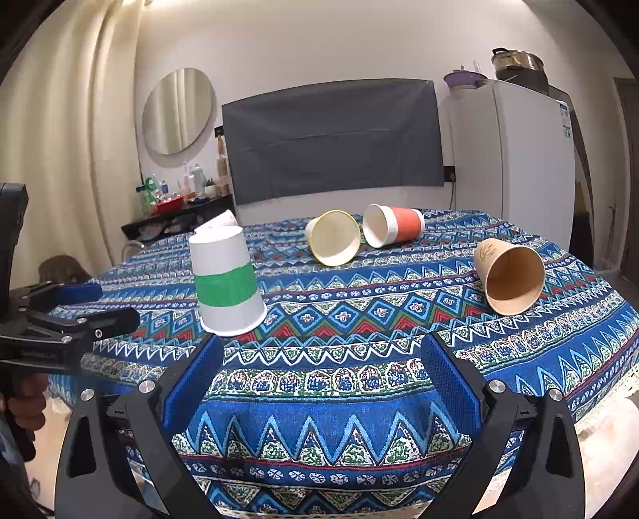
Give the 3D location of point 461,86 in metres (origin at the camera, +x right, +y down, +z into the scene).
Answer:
(0.670, -0.838, 0.773)

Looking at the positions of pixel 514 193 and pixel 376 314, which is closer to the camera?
pixel 376 314

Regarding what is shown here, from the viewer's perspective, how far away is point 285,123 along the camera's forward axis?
111.9cm

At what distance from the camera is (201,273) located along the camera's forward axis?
0.201m

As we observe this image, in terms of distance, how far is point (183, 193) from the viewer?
4.098ft

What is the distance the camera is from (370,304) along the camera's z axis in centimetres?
24.4

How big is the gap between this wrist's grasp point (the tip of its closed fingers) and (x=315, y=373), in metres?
0.052

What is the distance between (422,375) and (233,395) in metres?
0.129

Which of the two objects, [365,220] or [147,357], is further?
[365,220]

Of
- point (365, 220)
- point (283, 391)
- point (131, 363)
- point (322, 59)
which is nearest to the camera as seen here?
point (283, 391)

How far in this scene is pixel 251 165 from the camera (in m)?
1.220

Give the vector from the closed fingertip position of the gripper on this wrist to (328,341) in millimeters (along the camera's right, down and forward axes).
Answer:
(7, 26, 69)

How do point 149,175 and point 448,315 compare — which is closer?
point 448,315

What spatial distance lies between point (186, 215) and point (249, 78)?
0.840 m

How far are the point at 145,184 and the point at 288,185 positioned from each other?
949 mm

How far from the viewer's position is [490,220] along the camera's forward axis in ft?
1.531

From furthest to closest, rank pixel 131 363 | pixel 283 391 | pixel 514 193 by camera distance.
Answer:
pixel 514 193
pixel 131 363
pixel 283 391

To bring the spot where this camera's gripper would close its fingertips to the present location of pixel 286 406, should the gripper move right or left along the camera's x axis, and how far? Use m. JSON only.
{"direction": "left", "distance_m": 0.021}

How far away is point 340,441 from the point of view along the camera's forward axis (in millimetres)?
113

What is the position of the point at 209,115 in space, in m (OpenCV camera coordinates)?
(-0.625, -0.865, 1.119)

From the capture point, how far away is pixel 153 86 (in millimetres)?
1008

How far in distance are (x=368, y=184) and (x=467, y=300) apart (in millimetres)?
1086

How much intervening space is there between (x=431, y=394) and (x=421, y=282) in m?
0.163

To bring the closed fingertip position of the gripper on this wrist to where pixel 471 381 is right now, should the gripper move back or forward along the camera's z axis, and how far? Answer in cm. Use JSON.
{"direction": "back", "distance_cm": 6.3}

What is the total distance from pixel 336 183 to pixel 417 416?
1215mm

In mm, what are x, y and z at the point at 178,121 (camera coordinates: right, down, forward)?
(-852, -878, 1129)

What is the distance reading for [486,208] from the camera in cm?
86.2
